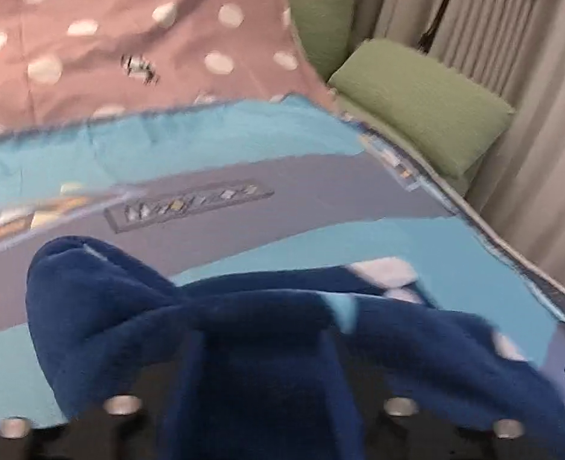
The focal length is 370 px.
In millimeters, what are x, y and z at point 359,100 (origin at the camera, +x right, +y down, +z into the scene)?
(240, -397, 1081)

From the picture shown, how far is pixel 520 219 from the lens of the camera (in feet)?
3.426

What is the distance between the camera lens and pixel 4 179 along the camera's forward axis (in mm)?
406

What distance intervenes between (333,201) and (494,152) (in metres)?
0.930

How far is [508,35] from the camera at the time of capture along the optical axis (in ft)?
2.870

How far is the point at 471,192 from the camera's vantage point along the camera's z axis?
3.799ft

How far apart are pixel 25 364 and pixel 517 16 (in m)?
1.317

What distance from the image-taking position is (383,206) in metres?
0.463

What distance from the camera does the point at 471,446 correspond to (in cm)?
6.5

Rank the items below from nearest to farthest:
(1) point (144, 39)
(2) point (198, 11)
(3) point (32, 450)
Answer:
1. (3) point (32, 450)
2. (1) point (144, 39)
3. (2) point (198, 11)

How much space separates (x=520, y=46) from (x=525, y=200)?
0.490 meters

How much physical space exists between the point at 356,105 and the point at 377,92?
0.271ft

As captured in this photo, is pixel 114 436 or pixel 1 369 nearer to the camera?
pixel 114 436

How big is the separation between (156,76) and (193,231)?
0.517m

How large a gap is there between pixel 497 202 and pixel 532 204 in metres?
0.128

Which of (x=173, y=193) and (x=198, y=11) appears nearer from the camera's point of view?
(x=173, y=193)

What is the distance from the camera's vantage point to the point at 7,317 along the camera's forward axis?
188 mm

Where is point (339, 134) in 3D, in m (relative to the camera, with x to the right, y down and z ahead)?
(0.102, -0.169, 0.643)

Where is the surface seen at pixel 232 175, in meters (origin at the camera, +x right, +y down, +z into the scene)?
(-0.056, -0.061, 0.412)

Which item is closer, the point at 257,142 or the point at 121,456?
the point at 121,456

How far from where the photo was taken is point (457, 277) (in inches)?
15.30

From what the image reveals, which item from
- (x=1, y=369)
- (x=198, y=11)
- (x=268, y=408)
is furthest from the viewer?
(x=198, y=11)

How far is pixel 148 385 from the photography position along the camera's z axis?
8.6 centimetres
